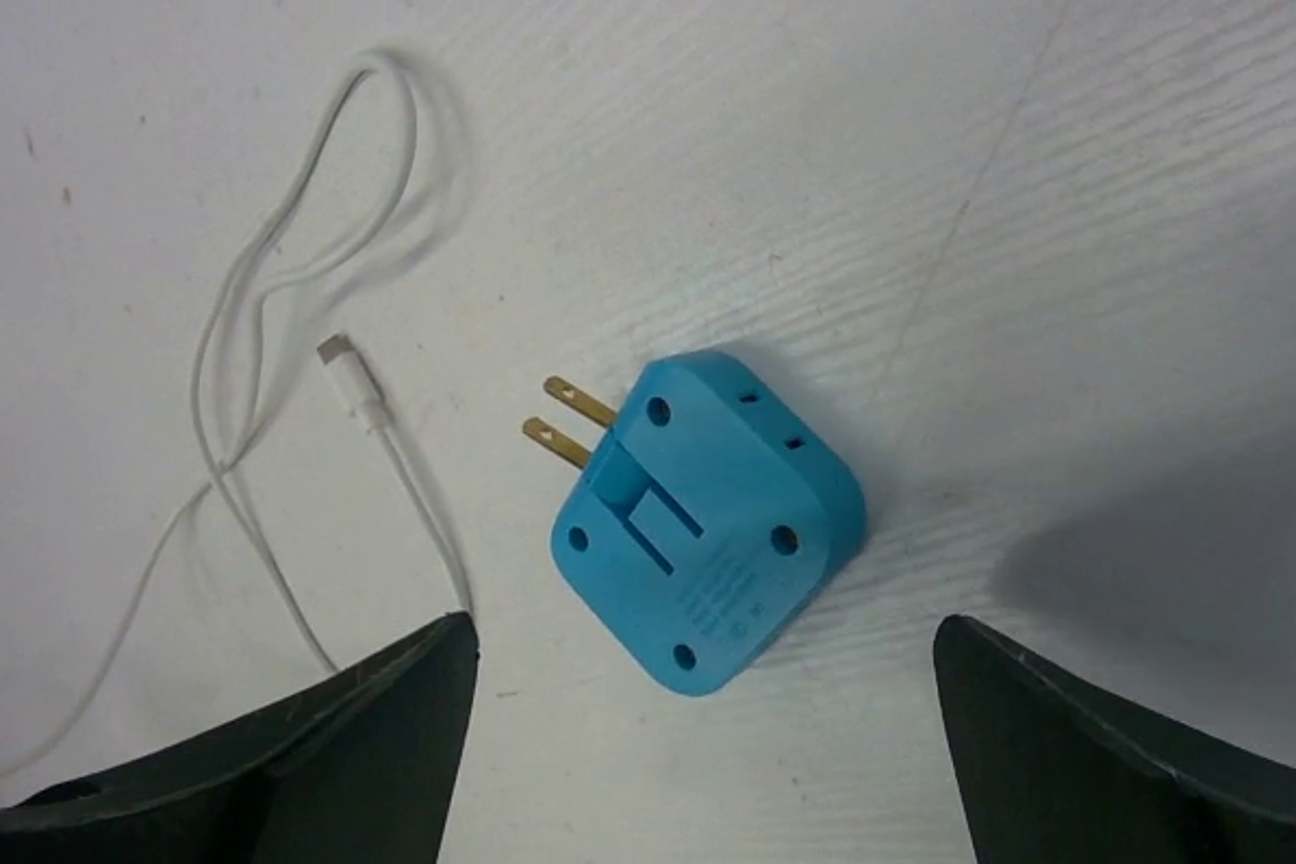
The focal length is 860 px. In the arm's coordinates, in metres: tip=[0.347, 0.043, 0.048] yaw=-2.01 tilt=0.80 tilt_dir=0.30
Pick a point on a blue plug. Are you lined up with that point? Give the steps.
Blue plug: at (710, 515)
Where the gripper would land if lowered vertically: (768, 599)
Offset right in the image ≈ -0.014 m
Offset up in the image ≈ 0.015 m
Image right, in the arm's axes = (cos(yaw), sin(yaw)) = (cos(-2.01), sin(-2.01)) = (-0.425, -0.905)
Image up, in the arm's axes = (-sin(yaw), cos(yaw)) = (0.905, -0.425)
Move = offset right × image right + offset up × image up = -0.014 × (-0.425, -0.905) + 0.015 × (0.905, -0.425) = (0.020, 0.006) m
Target = tip + move = (0.347, 0.043) + (0.020, 0.006) = (0.367, 0.049) m
Distance to move = √(0.020² + 0.006²) = 0.021 m
Lined up (within 0.02 m)? 0.021 ≥ 0.02, so no
